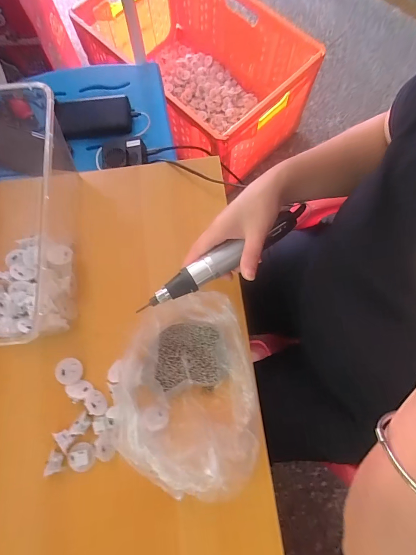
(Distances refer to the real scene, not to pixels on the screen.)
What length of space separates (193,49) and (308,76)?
0.668 meters

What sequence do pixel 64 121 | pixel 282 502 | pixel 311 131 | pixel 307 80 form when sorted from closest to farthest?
pixel 64 121 < pixel 282 502 < pixel 307 80 < pixel 311 131

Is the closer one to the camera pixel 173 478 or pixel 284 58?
pixel 173 478

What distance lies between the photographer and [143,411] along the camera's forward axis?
0.393 m

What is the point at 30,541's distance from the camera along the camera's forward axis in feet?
1.415

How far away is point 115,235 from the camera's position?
56.9cm

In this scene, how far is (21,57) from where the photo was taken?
0.922 meters

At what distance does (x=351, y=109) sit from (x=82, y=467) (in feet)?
5.727

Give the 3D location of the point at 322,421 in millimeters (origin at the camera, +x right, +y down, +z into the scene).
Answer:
(170, 214, 463)

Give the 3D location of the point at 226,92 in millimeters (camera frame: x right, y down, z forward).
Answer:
(75, -740, 1246)

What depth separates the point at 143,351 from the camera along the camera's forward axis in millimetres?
392

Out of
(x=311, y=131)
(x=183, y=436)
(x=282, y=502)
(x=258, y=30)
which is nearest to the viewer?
(x=183, y=436)

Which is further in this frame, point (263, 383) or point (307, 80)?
point (307, 80)

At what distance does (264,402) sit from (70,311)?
31.6 cm

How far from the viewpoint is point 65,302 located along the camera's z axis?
0.417 m

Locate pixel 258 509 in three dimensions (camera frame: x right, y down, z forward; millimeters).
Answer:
(74, 337, 453)

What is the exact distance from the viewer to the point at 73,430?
38.4 centimetres

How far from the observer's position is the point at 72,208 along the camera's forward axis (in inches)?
21.04

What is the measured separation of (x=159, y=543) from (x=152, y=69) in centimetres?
85.9

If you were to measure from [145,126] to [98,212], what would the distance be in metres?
0.226

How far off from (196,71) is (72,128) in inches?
33.24

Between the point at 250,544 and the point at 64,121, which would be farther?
the point at 64,121

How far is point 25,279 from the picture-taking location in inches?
17.17
